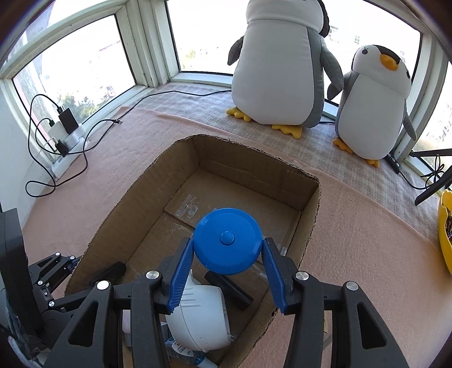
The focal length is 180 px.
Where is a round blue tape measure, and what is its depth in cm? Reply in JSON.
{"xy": [228, 237], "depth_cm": 11.3}
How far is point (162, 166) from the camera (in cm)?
19.1
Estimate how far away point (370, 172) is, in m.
0.229
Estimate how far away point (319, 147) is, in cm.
26.4
